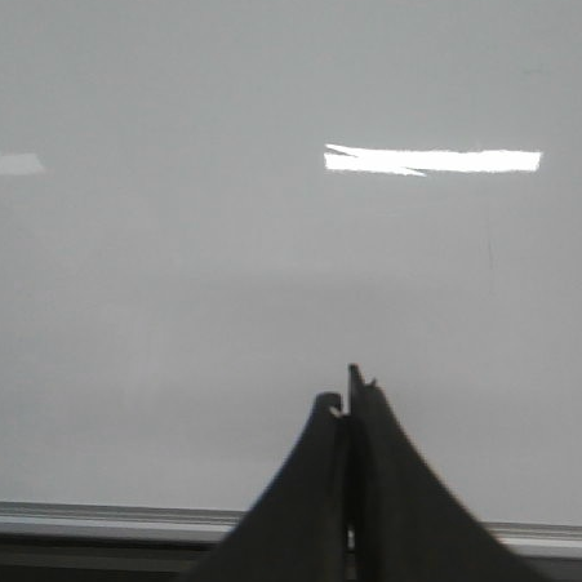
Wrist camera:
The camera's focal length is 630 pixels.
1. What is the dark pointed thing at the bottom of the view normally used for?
Gripping things, as it looks like a gripper
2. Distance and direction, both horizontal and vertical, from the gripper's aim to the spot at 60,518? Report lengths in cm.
Left: 17.0cm, down: 20.1cm.
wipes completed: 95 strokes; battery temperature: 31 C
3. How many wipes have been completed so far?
95 strokes
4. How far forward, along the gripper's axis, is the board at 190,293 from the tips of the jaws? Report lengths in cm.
About 23.0cm.
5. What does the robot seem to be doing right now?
Facing a blank pale surface, holding nothing obvious
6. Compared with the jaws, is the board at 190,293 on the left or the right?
Left.
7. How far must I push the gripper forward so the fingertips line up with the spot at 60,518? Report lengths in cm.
About 20.3cm.
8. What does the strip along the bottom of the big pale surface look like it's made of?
Metal, by the look of it
